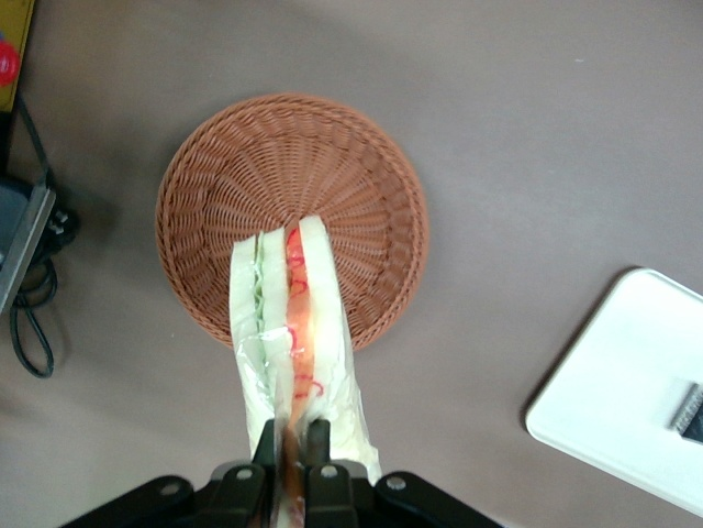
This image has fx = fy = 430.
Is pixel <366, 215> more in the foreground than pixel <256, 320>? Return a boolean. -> false
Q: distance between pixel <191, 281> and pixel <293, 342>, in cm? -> I'd say 36.5 cm.
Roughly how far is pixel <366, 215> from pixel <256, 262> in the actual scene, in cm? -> It comes to 30.9 cm.
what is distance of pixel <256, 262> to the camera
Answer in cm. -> 19.3 cm or so.
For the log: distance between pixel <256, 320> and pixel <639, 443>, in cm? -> Around 64.4 cm.
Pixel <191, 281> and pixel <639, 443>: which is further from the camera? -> Pixel <639, 443> lies farther out.
